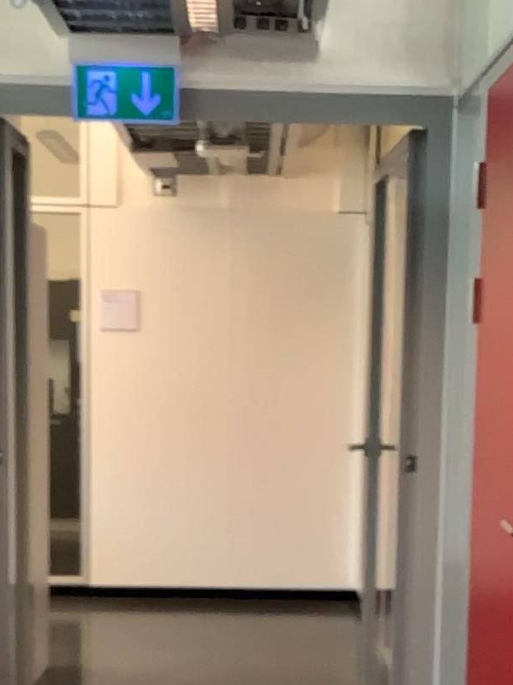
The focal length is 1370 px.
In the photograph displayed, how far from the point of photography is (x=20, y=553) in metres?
4.75

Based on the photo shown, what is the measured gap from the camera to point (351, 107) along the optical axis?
4245 millimetres

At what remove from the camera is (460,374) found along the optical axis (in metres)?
3.69

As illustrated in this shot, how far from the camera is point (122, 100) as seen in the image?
427cm

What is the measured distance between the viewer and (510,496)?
320 centimetres

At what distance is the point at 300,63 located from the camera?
13.6 ft

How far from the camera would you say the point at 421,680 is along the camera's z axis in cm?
403

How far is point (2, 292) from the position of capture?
4.54 metres
